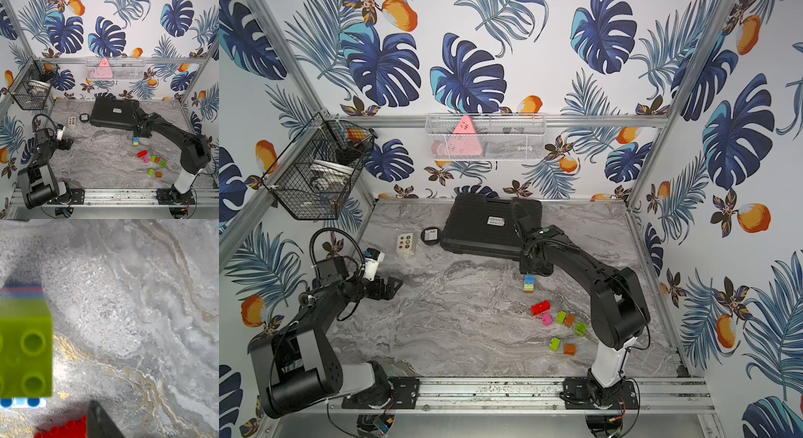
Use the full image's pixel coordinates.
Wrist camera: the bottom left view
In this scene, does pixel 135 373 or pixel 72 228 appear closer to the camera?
pixel 72 228

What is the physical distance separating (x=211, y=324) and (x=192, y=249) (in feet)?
0.20

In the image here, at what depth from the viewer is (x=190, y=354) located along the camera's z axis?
0.22 metres

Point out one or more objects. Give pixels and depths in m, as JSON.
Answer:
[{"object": "lime green four-stud brick", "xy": [12, 357], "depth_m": 0.077}]

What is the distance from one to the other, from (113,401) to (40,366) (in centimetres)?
14.6

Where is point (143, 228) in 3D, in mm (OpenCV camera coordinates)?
(25, -72, 174)

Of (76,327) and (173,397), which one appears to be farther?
(173,397)

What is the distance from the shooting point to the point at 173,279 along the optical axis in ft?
0.64

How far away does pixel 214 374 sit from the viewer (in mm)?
234

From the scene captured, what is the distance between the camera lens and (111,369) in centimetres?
20.7

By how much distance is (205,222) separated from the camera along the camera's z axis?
0.19 meters

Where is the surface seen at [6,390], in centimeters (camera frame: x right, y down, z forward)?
(-4.0, 2.3, 7.9)

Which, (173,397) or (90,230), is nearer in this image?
(90,230)

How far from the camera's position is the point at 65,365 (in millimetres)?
193

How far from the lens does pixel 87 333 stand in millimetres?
189

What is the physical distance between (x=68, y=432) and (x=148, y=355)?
0.314 ft

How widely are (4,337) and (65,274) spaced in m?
0.10

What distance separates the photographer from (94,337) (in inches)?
7.56
